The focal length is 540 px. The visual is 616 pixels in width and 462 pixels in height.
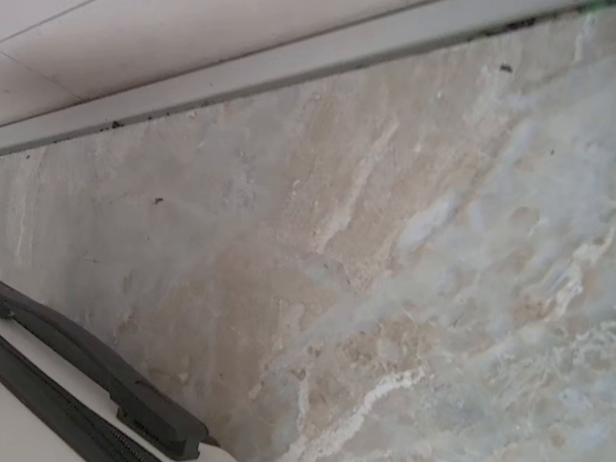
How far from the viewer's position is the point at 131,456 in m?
0.21

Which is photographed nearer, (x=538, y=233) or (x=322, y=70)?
(x=538, y=233)

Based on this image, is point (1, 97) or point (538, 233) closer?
point (538, 233)

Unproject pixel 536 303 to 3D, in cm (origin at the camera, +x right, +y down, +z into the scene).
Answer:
(10.0, 3.2, 25.6)

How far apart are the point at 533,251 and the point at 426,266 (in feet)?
0.16

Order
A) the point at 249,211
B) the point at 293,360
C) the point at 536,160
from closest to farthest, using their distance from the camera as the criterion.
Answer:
the point at 536,160 → the point at 293,360 → the point at 249,211

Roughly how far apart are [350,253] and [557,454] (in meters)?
0.13

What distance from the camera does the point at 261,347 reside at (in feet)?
1.03

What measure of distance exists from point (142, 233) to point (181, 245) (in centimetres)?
3.9

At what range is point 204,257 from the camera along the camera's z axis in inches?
13.54

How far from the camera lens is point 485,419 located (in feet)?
0.84

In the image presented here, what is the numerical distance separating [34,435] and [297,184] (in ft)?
0.62

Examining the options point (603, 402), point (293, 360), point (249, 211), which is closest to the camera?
point (603, 402)

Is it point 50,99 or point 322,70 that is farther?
point 50,99

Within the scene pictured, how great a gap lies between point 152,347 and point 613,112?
0.28m

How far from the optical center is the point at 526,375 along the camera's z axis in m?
0.25

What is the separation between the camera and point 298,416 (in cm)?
29.5

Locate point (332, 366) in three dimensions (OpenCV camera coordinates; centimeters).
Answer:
(1.1, 7.0, 29.2)

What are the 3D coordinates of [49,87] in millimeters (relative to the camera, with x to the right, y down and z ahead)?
(-217, -111, 431)

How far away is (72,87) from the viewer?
0.43 meters

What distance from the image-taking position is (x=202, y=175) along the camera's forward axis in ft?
1.17

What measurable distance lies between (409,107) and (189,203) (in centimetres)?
15.0

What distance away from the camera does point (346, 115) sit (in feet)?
1.04
